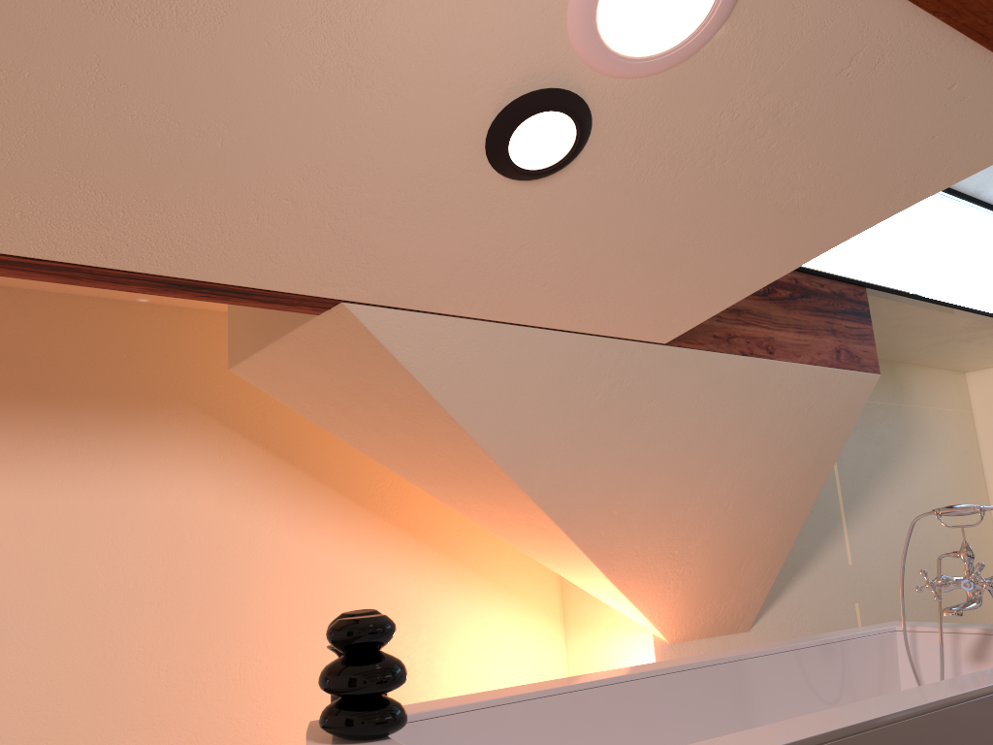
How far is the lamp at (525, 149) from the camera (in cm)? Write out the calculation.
Edge pixels: (487, 134), (590, 134)
True span ≈ 21.9 cm
Span in pixels = 590 - 487 = 103 px
Focal length ≈ 860 px
Distance from the camera = focal length · true span / span in pixels = 860 · 21.9 / 103 = 182.9 cm
